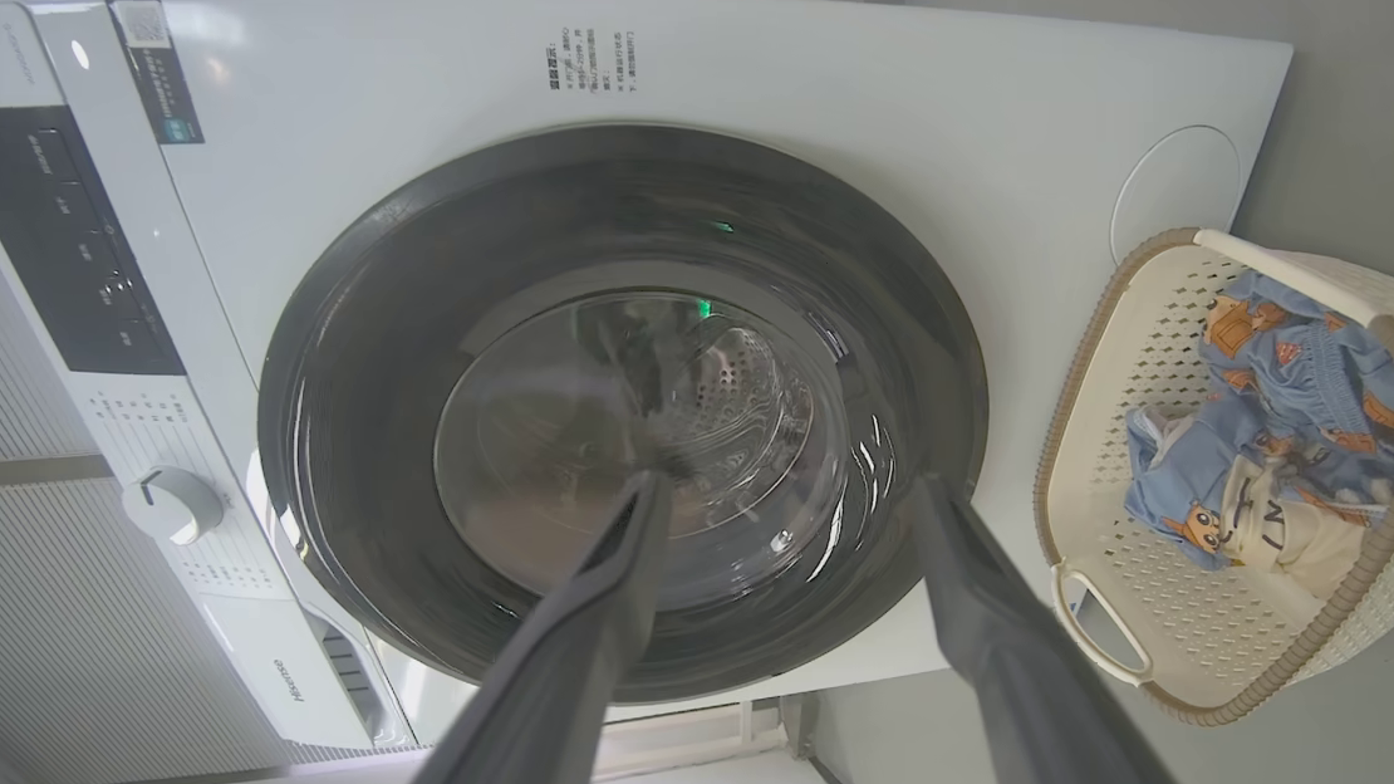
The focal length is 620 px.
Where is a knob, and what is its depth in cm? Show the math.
Pixel: (170, 501)
Edge pixels: (143, 476), (201, 535)
Span in the image = sqrt((201 - 143)^2 + (535 - 476)^2) = 83 px
True span: about 5.2 cm
Distance = focal length * true span / span in the image = 620 * 5.2 / 83 = 38.8 cm
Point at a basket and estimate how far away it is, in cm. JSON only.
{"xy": [1231, 633], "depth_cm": 45.6}
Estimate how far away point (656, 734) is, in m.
1.964
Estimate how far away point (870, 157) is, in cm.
38.0
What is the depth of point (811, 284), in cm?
37.8
